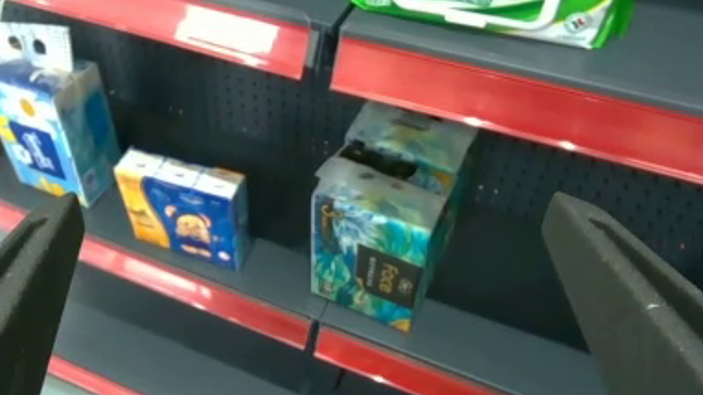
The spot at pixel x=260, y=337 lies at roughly 108.3 cm from the camera.
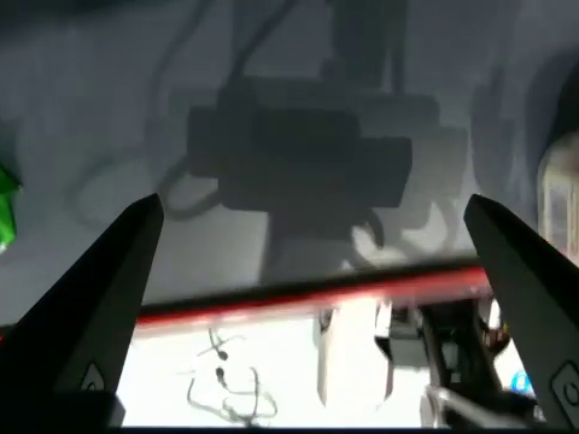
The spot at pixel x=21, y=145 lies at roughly 17.4 cm from the camera.
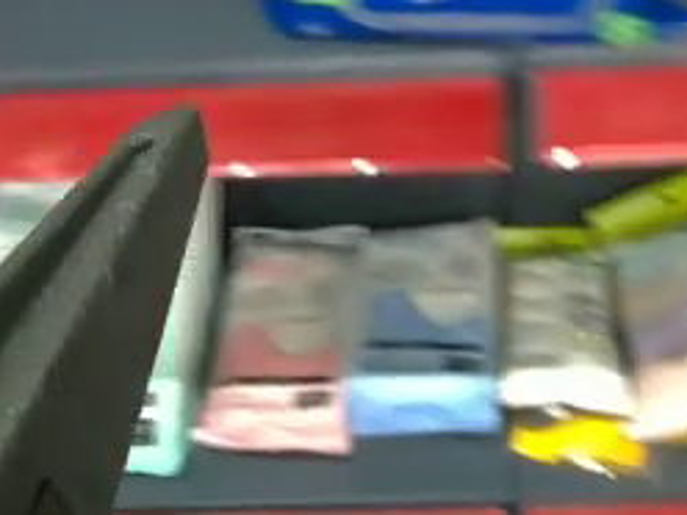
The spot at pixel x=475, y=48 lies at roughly 38.6 cm from the camera.
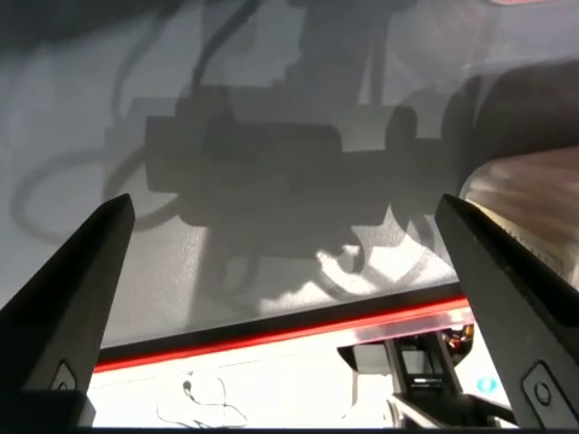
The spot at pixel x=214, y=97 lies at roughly 15.0 cm from the camera.
